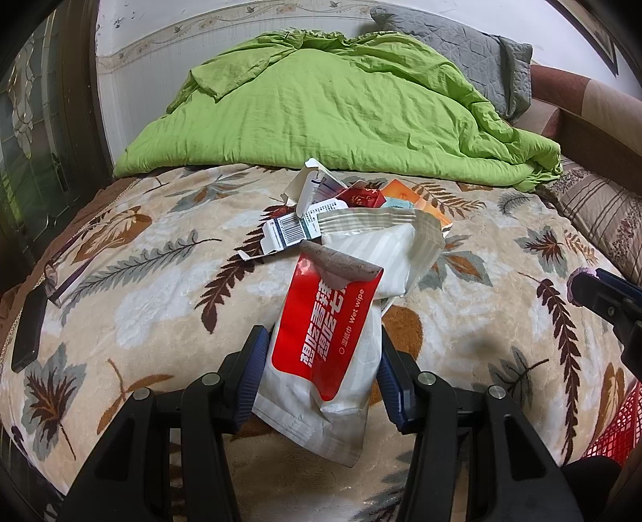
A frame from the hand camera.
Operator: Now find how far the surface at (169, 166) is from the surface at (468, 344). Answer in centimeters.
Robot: ~65.3 centimeters.
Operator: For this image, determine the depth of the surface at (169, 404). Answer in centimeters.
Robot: ~6.3 centimeters.
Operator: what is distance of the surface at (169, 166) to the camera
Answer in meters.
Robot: ~0.480 meters.
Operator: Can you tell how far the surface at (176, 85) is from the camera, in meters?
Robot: ~0.649 meters.
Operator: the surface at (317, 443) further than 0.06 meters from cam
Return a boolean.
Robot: True
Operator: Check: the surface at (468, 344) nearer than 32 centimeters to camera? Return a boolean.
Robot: True
